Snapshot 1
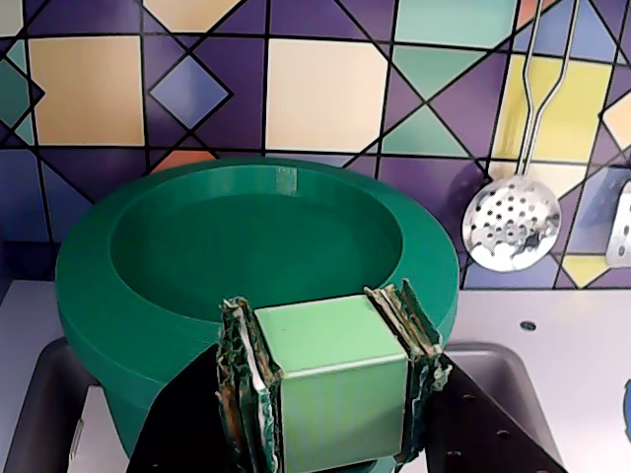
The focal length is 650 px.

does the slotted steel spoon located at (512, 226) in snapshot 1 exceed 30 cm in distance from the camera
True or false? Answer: True.
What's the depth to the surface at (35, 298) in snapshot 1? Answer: 36.0 cm.
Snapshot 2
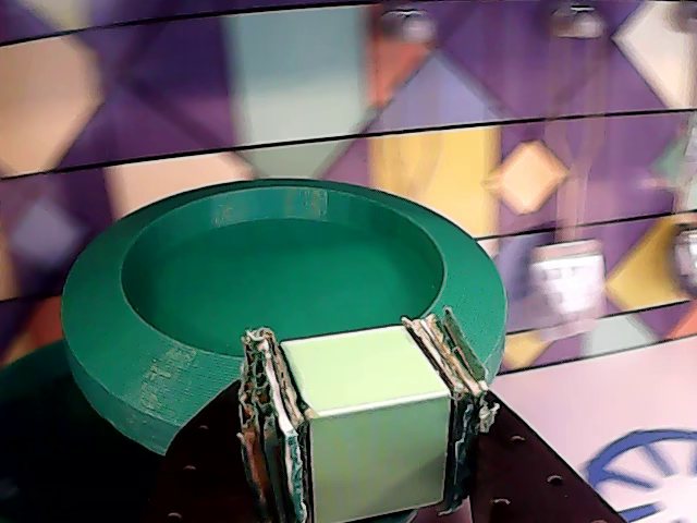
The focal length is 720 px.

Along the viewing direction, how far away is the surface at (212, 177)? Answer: 33.4 cm.
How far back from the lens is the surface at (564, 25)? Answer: 34.8 cm.
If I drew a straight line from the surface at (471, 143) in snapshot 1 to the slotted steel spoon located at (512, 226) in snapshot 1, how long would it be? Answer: 5.1 cm.
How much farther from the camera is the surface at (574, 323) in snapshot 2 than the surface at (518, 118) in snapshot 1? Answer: 6.3 cm.
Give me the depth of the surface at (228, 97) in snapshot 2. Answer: 32.3 cm.
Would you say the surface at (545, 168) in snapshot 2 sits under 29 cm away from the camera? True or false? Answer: False.
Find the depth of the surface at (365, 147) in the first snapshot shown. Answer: 34.8 cm.
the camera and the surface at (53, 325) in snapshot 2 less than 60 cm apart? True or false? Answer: True.
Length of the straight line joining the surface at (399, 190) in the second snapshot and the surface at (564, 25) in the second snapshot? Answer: 11.7 cm.
